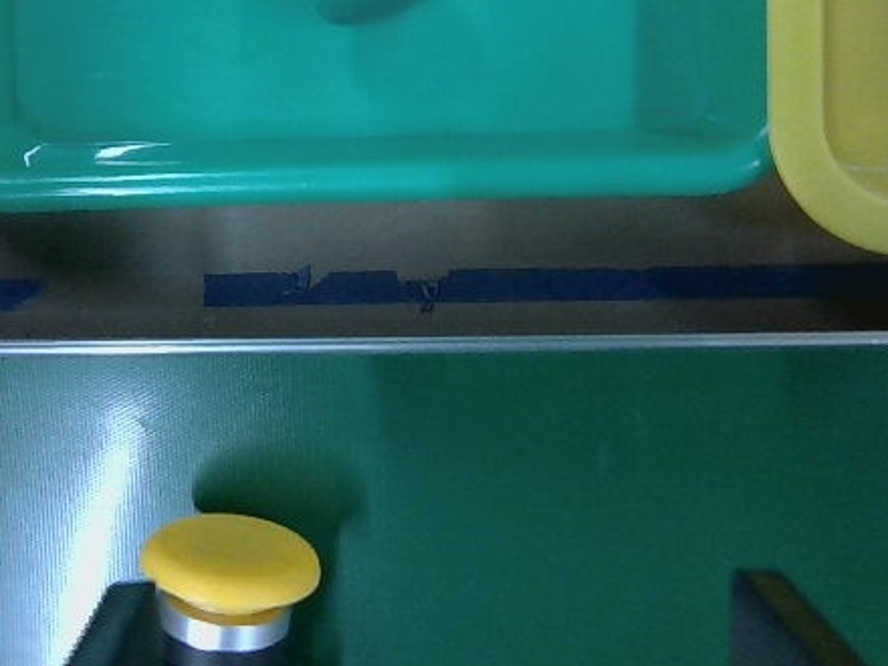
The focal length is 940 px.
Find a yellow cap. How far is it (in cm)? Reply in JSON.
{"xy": [218, 562], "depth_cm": 20.1}
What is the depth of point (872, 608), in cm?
20.8
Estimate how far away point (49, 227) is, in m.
0.29
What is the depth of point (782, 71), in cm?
24.6
